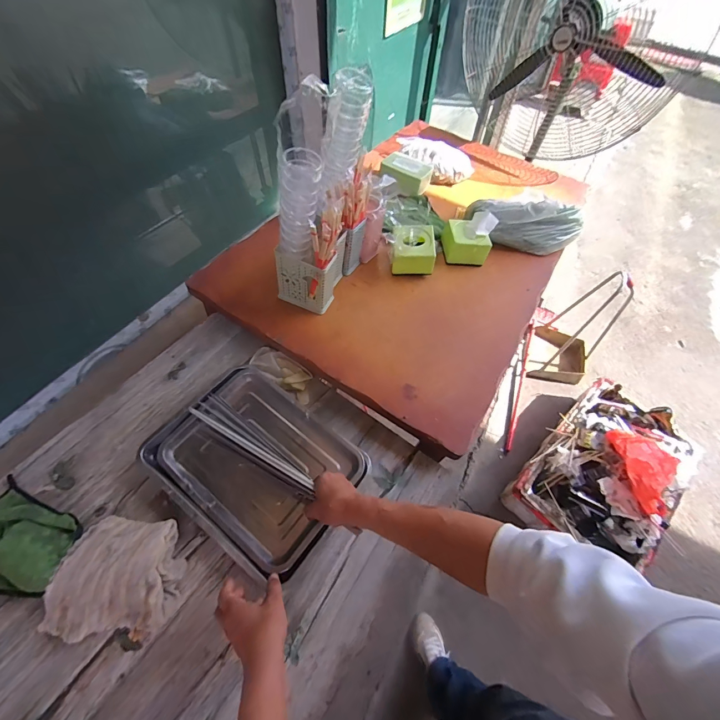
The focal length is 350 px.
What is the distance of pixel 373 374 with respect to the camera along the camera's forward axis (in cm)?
76.3

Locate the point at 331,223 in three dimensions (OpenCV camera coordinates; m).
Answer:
(-0.058, -0.279, 0.715)

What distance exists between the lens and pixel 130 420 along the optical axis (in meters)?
0.718

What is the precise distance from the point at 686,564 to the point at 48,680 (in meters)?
1.760

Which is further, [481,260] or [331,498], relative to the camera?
[481,260]

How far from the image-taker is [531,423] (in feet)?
5.102

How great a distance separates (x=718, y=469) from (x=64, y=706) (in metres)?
2.150

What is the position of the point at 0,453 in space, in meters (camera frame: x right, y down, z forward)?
(-0.921, 0.240, 0.899)

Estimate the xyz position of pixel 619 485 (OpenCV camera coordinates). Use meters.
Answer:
(0.873, 0.422, 1.179)

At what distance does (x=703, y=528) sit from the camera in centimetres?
137.1

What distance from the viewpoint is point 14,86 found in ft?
3.675

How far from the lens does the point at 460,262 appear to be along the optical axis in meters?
0.998

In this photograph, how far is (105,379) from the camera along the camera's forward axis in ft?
3.284

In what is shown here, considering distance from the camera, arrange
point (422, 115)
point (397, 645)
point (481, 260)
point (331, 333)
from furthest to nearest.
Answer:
1. point (422, 115)
2. point (397, 645)
3. point (481, 260)
4. point (331, 333)

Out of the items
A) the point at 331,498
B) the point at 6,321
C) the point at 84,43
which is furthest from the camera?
the point at 6,321

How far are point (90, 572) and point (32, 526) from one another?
143 mm

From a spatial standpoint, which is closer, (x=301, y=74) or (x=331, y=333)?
(x=331, y=333)

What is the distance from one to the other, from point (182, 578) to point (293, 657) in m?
0.219

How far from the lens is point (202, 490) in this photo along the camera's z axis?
0.660 m

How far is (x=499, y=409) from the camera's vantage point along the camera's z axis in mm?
1585

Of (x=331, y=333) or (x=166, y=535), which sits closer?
(x=166, y=535)

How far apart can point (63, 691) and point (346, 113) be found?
1032 mm

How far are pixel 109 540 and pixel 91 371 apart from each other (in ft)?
2.067
